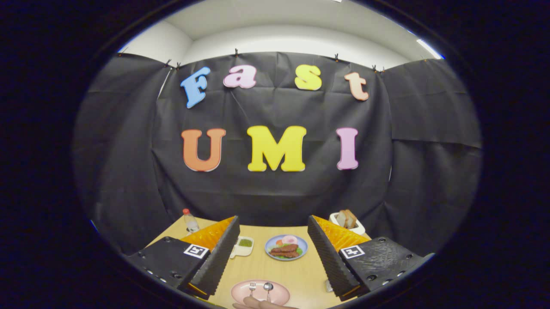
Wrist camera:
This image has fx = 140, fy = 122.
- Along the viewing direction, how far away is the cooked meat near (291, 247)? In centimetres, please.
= 50.2
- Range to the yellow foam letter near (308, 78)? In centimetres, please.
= 80.9
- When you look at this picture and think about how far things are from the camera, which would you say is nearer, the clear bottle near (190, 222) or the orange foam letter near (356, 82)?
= clear bottle
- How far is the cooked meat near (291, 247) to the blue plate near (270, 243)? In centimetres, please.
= 10.9
